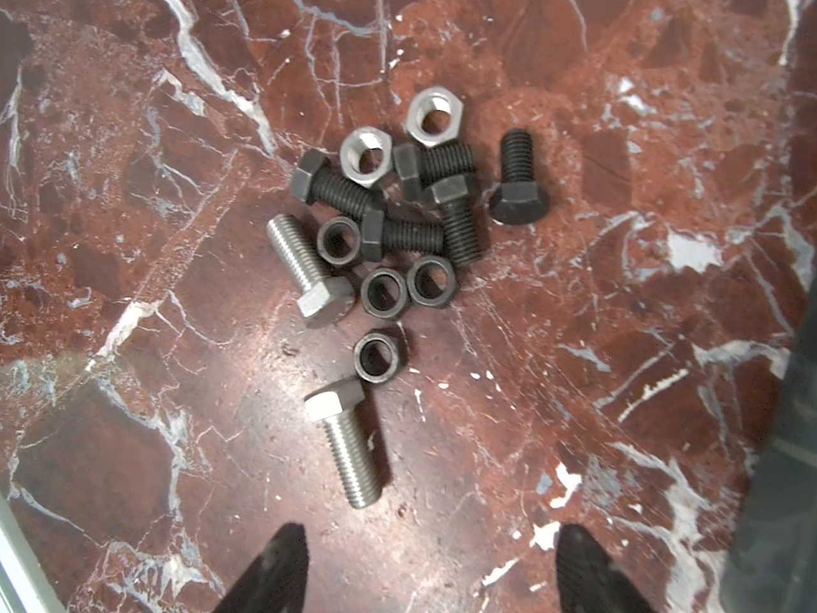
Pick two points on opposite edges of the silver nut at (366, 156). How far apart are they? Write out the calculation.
Physical size ≈ 2.5 cm
Opposite edges: (366, 127), (366, 187)
Apparent size = 187 − 127 = 60 px
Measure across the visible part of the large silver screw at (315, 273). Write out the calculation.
Physical size ≈ 5.0 cm
Opposite edges: (290, 215), (335, 320)
Apparent size = √((335 − 290)² + (320 − 215)²) = 114 px
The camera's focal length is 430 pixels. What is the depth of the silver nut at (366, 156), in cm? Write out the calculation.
Depth = focal length × physical size / apparent size = 430 × 2.5 / 60 = 17.9 cm
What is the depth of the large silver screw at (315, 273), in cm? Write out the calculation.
Depth = focal length × physical size / apparent size = 430 × 5.0 / 114 = 18.9 cm
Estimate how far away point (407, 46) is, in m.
0.201
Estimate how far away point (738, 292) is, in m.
0.170
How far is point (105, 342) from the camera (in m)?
0.226
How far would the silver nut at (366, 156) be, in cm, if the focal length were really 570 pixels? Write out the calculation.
Depth = focal length × physical size / apparent size = 570 × 2.5 / 60 = 23.8 cm
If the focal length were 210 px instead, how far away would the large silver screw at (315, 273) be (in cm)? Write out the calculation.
Depth = focal length × physical size / apparent size = 210 × 5.0 / 114 = 9.2 cm
